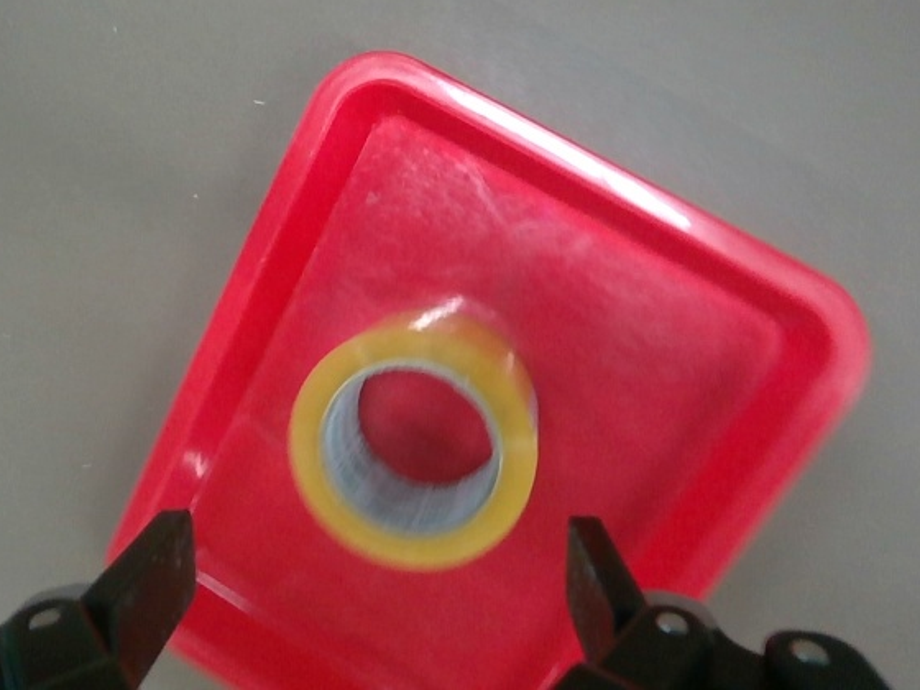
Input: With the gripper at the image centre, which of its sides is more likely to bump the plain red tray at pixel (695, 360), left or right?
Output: right
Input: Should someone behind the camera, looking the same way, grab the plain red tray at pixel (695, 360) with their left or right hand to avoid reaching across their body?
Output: right
